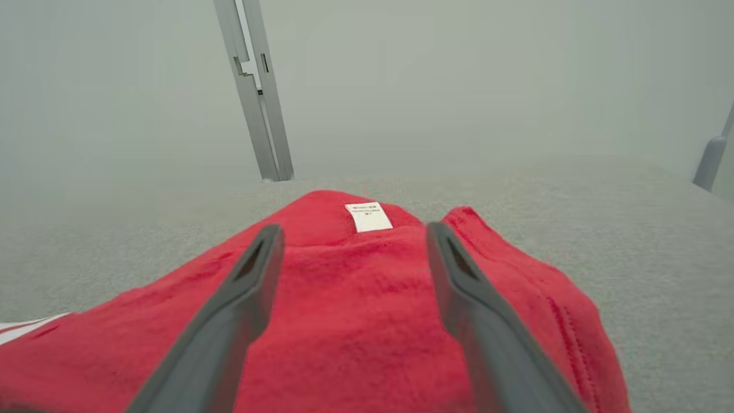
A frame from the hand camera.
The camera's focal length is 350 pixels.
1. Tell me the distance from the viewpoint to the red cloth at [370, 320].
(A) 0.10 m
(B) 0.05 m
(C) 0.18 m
C
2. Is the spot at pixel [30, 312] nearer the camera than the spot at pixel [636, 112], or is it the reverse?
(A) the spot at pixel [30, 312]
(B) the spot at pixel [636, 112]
A
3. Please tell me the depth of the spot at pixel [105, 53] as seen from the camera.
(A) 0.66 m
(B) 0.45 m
A
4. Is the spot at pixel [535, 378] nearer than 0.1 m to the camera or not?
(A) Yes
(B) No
A
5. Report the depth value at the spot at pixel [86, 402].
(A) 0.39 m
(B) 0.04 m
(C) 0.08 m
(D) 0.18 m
D
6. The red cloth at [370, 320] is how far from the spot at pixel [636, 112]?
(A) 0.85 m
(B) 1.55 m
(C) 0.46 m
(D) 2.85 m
A
